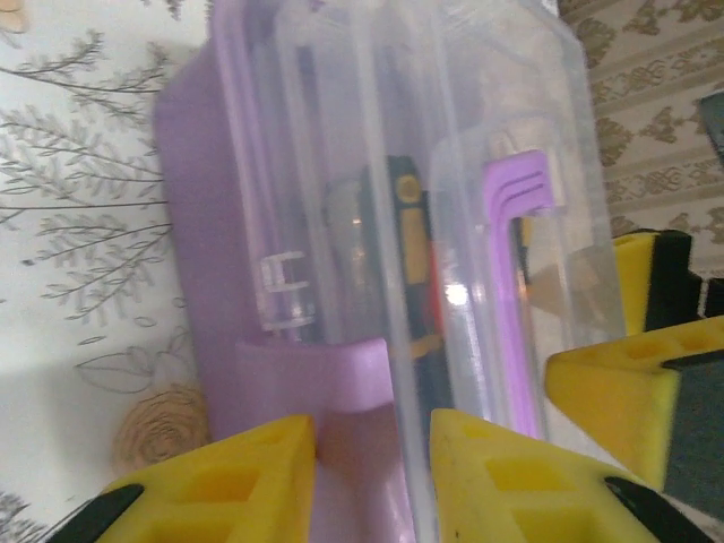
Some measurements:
- Quick one: is the purple side latch at (328,373) leftward of the tool tip? Reply YES or NO.
- YES
- fingertips to the purple side latch at (328,373), forward component along the tool axis only in m?
- 0.009 metres
